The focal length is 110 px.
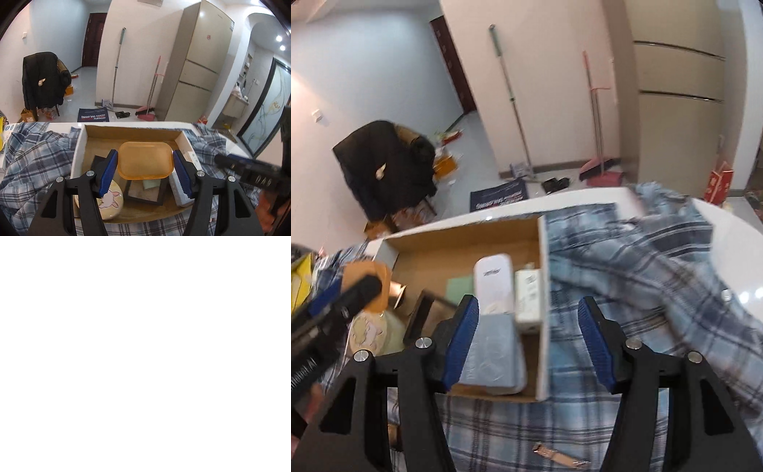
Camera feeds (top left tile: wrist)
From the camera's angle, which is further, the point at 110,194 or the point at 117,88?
the point at 117,88

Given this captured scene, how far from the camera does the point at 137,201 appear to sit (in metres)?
0.15

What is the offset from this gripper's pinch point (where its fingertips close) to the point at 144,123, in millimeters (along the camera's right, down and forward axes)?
(-2, -31, 221)

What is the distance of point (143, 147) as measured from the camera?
4.65 inches

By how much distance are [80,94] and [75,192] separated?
7.128 feet

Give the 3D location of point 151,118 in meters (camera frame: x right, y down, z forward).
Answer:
(0.079, -0.056, 1.576)

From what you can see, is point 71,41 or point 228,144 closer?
point 228,144

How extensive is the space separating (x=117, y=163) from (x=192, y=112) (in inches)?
56.55

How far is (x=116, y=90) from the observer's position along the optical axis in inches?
60.27

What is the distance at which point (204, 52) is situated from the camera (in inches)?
34.45

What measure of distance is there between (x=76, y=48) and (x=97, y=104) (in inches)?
101.97

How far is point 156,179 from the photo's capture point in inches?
7.71

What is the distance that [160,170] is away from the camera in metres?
0.11

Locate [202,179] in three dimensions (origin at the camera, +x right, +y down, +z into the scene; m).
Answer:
(0.041, 0.040, 0.064)

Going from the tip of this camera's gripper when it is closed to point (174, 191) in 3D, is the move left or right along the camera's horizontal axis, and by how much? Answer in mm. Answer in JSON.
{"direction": "right", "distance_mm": 50}

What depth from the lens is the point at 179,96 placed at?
3.947 ft

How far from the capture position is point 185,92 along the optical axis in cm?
117.6

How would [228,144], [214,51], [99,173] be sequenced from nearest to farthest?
[99,173], [228,144], [214,51]

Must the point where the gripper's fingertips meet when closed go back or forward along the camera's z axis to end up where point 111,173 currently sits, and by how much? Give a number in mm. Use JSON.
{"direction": "back", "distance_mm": 43}

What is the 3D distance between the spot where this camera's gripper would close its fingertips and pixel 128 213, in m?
0.12

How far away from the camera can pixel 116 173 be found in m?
0.20

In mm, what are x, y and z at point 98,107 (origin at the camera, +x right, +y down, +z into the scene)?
(-716, -233, 1599)

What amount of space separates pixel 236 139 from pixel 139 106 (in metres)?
2.24

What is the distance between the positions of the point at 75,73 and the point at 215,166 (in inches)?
147.24

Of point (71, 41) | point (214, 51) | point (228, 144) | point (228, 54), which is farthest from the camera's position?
point (71, 41)

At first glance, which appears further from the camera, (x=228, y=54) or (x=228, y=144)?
(x=228, y=54)

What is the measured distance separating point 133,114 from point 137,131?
1391mm
